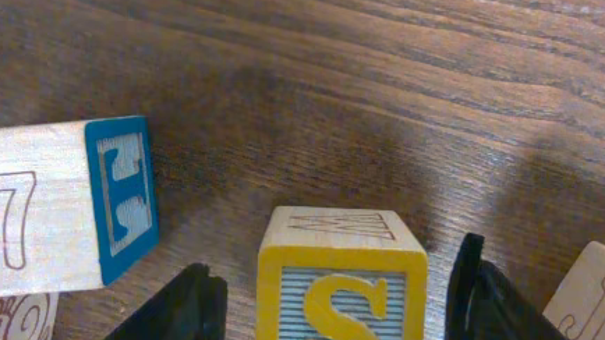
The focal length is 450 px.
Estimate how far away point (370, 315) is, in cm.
8.0
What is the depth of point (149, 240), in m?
0.104
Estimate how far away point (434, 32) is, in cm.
10.9
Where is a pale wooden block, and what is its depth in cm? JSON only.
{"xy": [38, 191], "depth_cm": 7.9}
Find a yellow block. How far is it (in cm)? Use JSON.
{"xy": [340, 279], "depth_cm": 7.9}
